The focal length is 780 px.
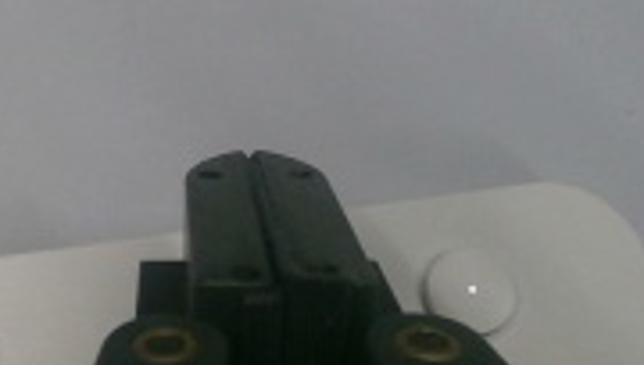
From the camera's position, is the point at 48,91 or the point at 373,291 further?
the point at 48,91

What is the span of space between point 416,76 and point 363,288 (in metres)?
0.113

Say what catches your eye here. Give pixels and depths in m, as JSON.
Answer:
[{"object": "round button", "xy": [474, 288], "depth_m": 0.132}]

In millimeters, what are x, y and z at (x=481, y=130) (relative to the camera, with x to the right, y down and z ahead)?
(33, -11, 178)

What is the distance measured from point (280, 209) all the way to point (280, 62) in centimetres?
9.5

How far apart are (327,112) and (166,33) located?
0.040 m

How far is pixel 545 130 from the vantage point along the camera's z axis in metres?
0.181

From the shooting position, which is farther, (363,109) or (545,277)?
(363,109)

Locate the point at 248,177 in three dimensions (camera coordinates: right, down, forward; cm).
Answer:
(-0.9, -0.1, 9.2)

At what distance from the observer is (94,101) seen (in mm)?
163

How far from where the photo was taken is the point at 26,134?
0.519ft

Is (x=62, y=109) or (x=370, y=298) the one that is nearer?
(x=370, y=298)

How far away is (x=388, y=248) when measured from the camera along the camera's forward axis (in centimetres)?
13.3

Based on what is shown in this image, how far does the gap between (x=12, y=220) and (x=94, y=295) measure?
42 mm

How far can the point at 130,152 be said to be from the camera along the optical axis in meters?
0.161

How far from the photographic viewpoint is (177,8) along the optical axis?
6.83 inches

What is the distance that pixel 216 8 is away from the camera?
0.175 metres

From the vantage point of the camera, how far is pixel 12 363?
116 millimetres
